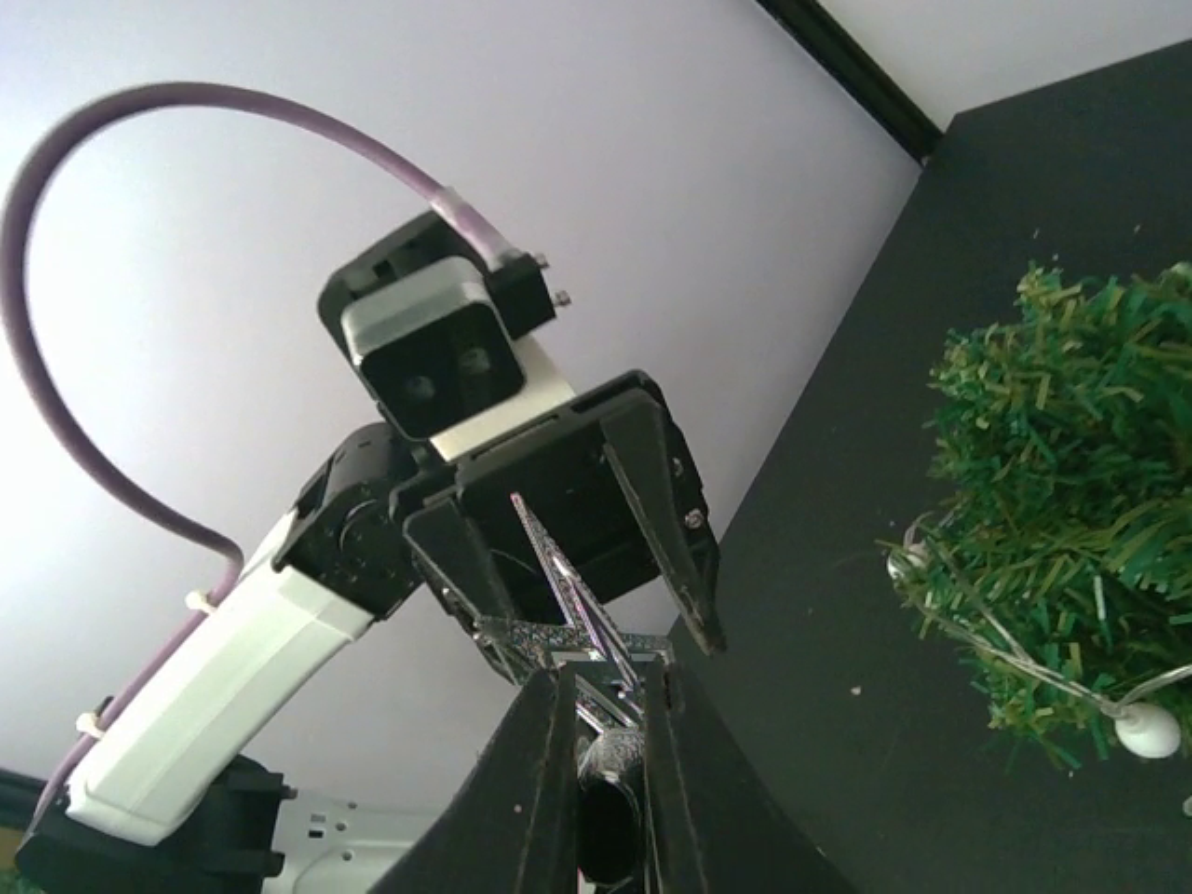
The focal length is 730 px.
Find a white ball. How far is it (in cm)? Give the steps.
Location: (1148, 731)
Edge pixels: (1147, 704), (1147, 757)
Apparent size = 757 - 704 = 53 px
Physical size ≈ 1.6 cm
Distance = focal length · physical size / apparent size = 730 · 1.6 / 53 = 22.0 cm
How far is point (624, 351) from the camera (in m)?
0.781
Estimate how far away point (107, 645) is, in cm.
65.8
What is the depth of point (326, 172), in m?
0.651
